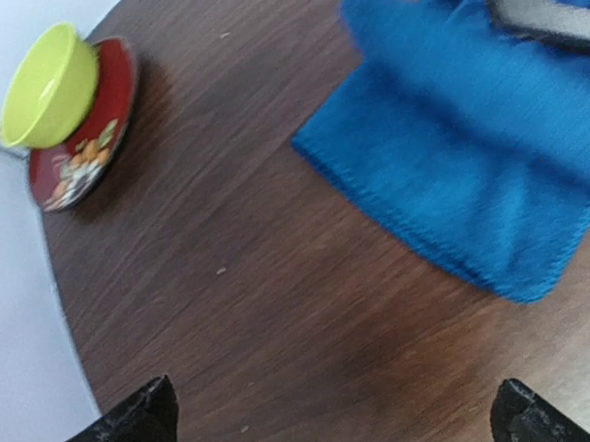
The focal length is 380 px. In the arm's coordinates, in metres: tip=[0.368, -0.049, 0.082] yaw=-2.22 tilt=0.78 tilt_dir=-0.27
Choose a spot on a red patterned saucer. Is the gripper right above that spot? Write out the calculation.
Red patterned saucer: at (66, 169)
Spot straight below the gripper: (389, 372)
Offset right in the picture ≈ -0.258 m
Offset up in the picture ≈ 0.130 m
Picture right, in the arm's axes = (cos(yaw), sin(yaw)) = (cos(-2.22), sin(-2.22)) = (-0.605, -0.797)
Picture up, in the arm's axes = (-sin(yaw), cos(yaw)) = (0.797, -0.605)
Move = offset right × picture right + offset up × picture up = -0.258 × (-0.605, -0.797) + 0.130 × (0.797, -0.605) = (0.260, 0.127) m
Target = tip + move = (0.368, -0.049) + (0.260, 0.127) = (0.628, 0.078) m
Length of the move = √(0.260² + 0.127²) = 0.289 m
Lined up (within 0.02 m)? 0.289 ≥ 0.02, so no
